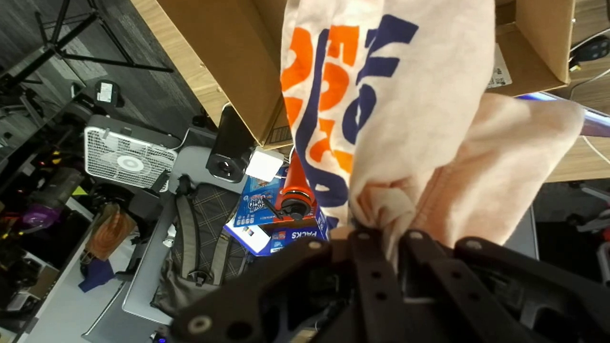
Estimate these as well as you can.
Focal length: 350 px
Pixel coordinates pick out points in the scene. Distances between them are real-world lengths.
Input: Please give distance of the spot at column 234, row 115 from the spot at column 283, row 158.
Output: about 178 mm
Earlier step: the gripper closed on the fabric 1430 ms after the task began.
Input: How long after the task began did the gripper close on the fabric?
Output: The gripper closed on the fabric 1430 ms after the task began.
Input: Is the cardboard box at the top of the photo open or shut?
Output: The cardboard box is open.
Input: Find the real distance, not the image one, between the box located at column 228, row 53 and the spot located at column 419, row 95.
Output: about 491 mm
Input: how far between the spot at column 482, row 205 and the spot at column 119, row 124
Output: about 2224 mm
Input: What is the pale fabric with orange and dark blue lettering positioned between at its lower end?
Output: The lower end of the fabric is between the dark jaws of the gripper.
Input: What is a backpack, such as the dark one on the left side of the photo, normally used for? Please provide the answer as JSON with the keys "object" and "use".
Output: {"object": "backpack", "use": "carrying personal belongings on the back"}
